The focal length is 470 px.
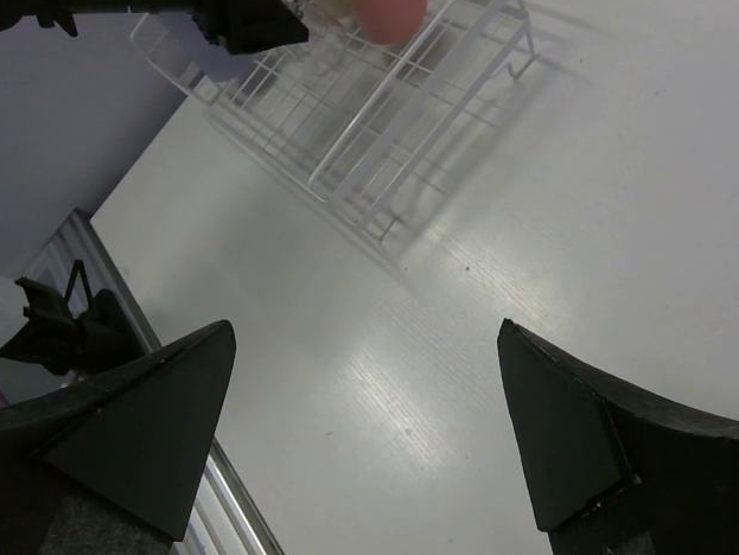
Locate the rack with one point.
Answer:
(348, 125)

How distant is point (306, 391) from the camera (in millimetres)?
486

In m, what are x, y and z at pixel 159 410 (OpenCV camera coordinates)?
(-0.046, 0.029, 0.102)

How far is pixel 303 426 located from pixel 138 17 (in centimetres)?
61.7

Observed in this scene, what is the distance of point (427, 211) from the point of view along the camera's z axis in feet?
1.585

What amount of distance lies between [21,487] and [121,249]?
0.715m

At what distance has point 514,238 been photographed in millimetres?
433

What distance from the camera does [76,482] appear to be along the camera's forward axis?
75mm

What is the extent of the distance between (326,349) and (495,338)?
0.176 meters

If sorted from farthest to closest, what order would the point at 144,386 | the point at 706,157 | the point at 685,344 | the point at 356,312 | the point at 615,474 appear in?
the point at 356,312
the point at 706,157
the point at 685,344
the point at 144,386
the point at 615,474

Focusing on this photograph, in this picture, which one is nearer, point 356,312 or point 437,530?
point 437,530

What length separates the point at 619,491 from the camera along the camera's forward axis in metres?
0.072

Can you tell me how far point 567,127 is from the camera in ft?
1.447

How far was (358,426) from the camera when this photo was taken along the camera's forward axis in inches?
17.67

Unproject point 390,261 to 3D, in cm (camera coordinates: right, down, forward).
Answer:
(2.2, -1.7, 48.6)

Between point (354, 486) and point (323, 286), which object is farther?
point (323, 286)

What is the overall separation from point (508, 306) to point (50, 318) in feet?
1.577

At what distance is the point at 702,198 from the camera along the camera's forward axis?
1.214ft
